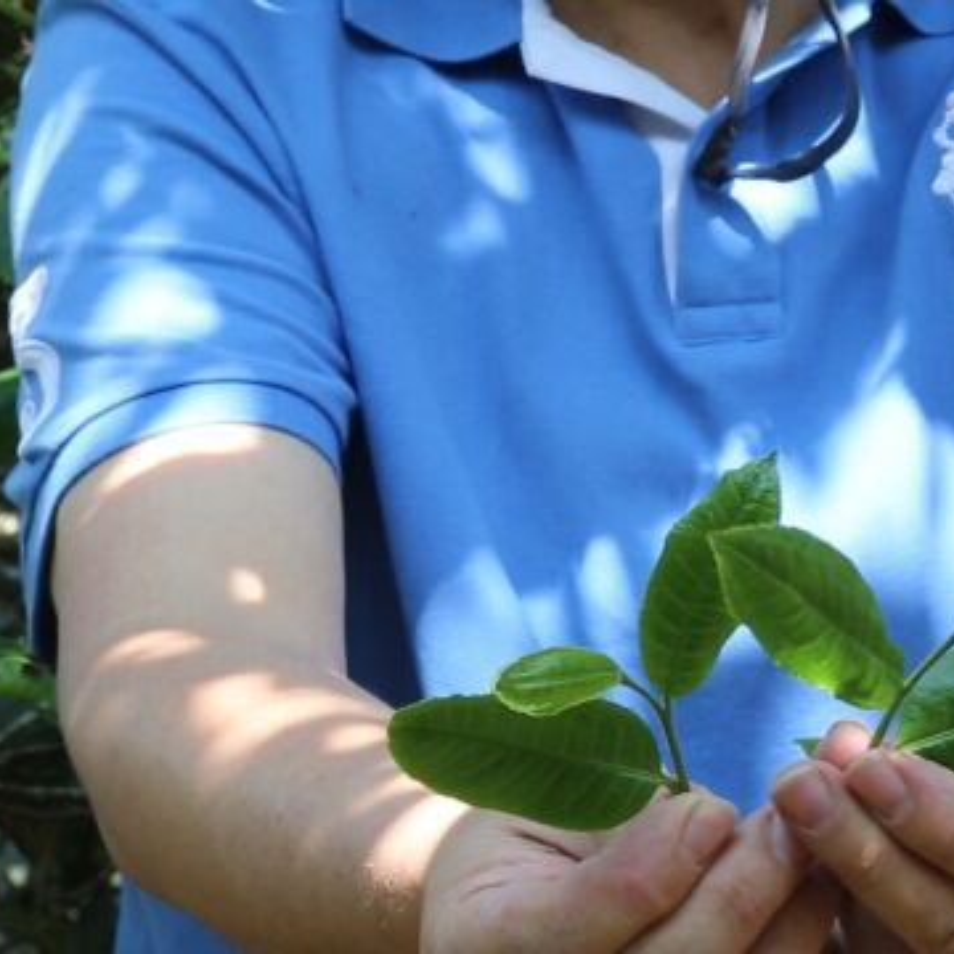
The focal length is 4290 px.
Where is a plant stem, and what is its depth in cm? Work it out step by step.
Position in the image: (666, 732)
Endpoints: (626, 674), (687, 788)
Apparent span = sqrt((687 - 626)**2 + (788 - 674)**2) = 129 px
Real span ~ 3.4 cm
Distance from the camera = focal length * real span / apparent span = 4290 * 3.4 / 129 = 113.1 cm
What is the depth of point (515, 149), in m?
1.517
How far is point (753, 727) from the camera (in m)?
1.448
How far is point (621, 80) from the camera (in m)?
1.519
